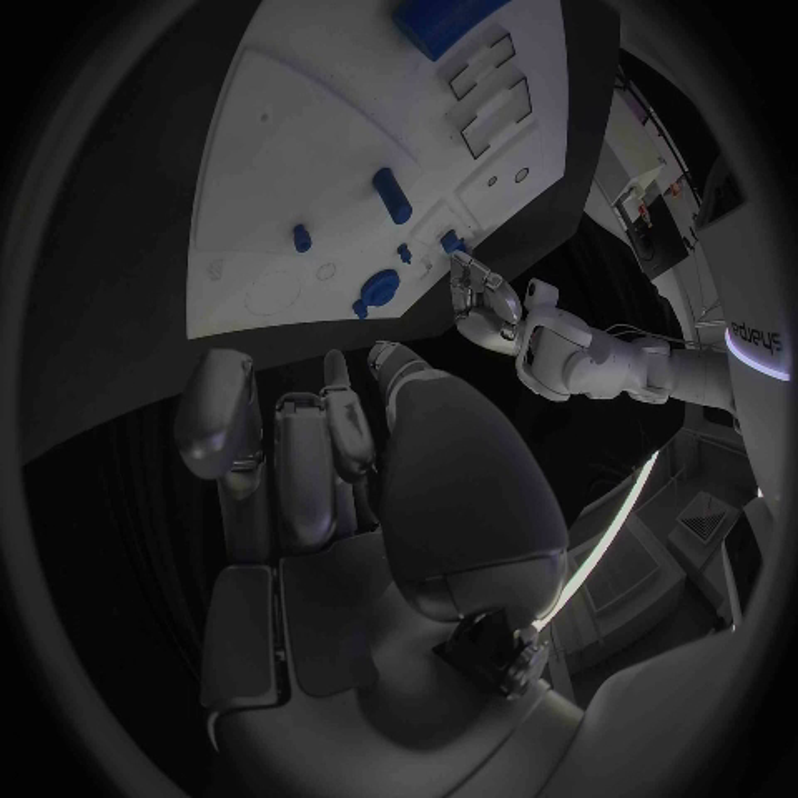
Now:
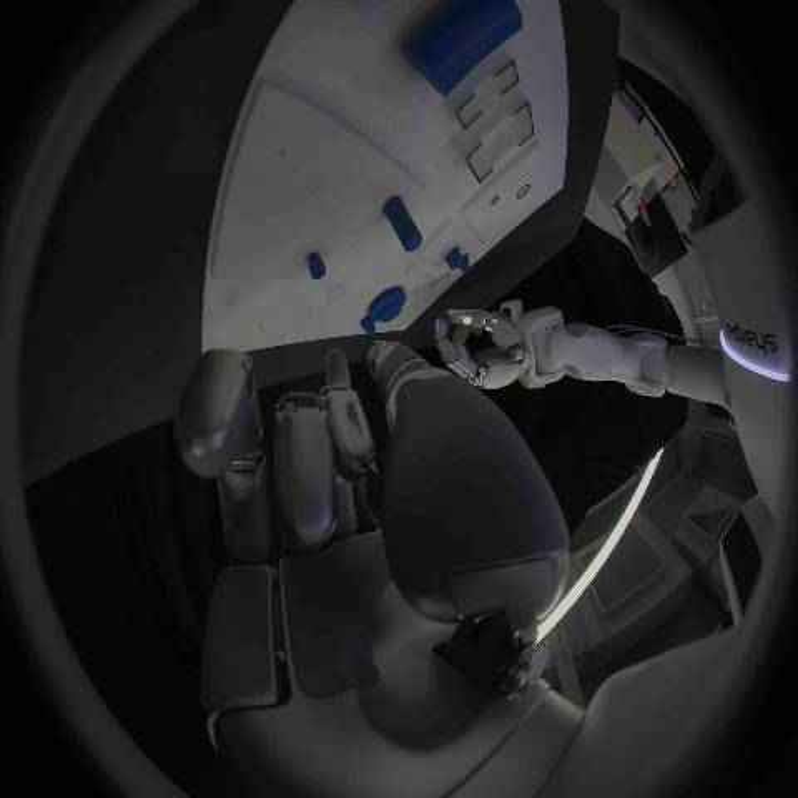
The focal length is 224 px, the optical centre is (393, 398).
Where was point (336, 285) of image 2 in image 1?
[326, 263]
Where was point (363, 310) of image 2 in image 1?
[354, 293]
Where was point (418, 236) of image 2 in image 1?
[407, 208]
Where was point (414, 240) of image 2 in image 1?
[404, 210]
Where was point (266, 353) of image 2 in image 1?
[254, 334]
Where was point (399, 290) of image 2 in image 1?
[392, 273]
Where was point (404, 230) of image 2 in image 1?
[394, 202]
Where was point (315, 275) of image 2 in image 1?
[299, 248]
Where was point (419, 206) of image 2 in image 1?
[411, 181]
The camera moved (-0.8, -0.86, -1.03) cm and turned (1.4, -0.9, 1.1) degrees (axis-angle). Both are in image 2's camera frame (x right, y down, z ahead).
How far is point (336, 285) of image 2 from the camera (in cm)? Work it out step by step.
Same point in image 1: (326, 263)
Lens distortion: too large to triangulate
Estimated depth ≈ 22.6 cm
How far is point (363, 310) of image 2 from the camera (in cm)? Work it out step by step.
Same point in image 1: (354, 293)
Lens distortion: too large to triangulate
Estimated depth ≈ 31.4 cm
